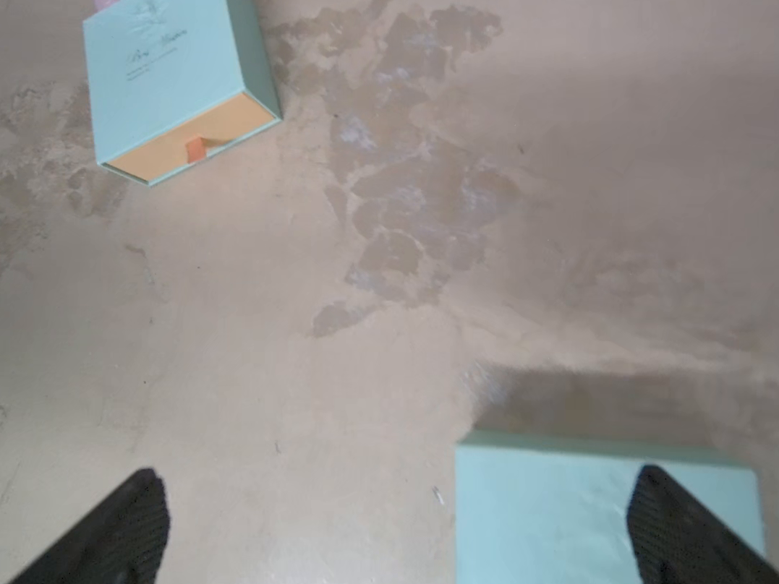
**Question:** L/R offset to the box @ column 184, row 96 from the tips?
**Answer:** 4.4 inches left

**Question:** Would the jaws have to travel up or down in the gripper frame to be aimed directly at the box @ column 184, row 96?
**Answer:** up

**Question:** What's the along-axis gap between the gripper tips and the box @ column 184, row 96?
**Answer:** 7.6 inches

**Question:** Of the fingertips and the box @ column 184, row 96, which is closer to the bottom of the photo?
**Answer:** the fingertips

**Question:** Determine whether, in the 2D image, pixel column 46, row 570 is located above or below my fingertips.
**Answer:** below

